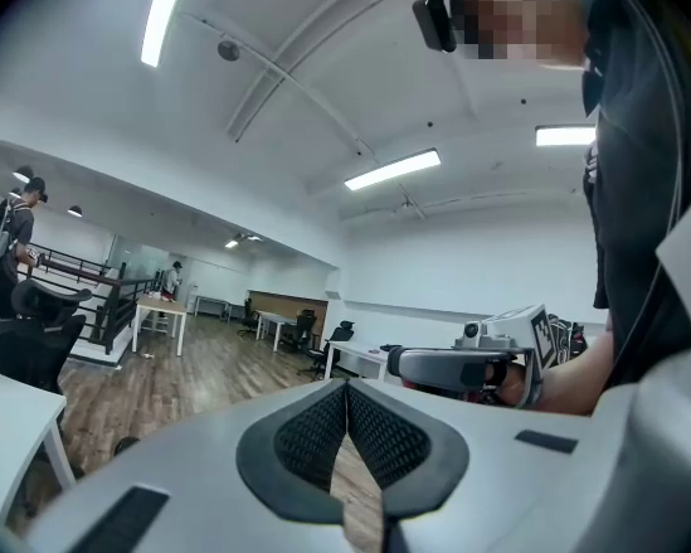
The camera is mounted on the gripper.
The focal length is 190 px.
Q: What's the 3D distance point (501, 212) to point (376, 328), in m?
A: 2.83
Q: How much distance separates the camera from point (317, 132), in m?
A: 2.27
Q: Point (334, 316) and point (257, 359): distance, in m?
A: 1.83
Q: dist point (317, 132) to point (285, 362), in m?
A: 4.05
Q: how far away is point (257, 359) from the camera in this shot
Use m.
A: 3.30
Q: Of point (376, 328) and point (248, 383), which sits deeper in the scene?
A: point (376, 328)
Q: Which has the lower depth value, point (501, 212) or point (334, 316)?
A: point (501, 212)
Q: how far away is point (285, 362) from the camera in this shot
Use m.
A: 3.50
